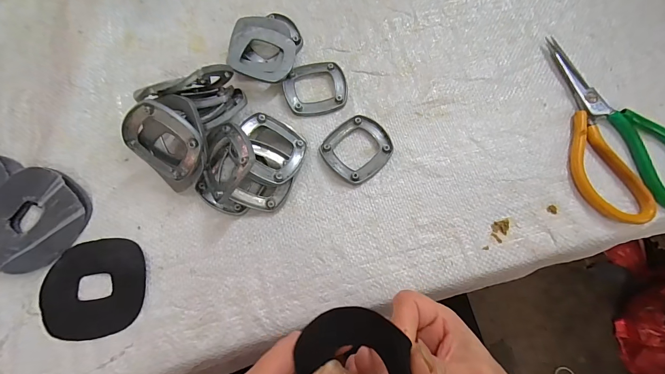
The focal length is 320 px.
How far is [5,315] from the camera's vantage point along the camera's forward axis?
0.249 m

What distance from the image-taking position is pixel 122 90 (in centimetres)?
31.5

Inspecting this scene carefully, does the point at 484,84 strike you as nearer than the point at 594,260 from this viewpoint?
Yes

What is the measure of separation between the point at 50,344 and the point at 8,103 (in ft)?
0.788

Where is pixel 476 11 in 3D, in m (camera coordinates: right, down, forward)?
(0.159, -0.193, 0.349)

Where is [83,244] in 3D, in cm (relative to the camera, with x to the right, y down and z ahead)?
(-21.0, 4.8, 26.8)

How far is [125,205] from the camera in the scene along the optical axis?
283 millimetres

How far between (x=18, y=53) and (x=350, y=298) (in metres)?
0.417

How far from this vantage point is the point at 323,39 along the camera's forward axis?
1.106ft

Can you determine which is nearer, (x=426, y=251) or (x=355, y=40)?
(x=426, y=251)

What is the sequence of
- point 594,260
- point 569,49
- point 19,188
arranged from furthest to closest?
point 594,260 > point 569,49 > point 19,188

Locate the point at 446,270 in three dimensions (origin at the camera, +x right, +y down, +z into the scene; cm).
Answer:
(9.7, 7.1, 26.7)

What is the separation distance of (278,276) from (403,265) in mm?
105

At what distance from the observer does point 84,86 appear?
306 millimetres

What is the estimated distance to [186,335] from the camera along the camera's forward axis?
24.8cm

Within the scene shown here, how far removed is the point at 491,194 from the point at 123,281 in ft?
1.062

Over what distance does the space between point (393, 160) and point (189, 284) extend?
0.207 meters

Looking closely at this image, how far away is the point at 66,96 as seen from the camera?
0.998 ft

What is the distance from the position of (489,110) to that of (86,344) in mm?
404

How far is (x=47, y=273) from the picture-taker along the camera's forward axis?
0.261m

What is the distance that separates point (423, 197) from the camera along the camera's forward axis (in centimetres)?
28.6

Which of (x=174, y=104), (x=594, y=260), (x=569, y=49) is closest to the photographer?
(x=174, y=104)

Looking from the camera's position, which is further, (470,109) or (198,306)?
(470,109)
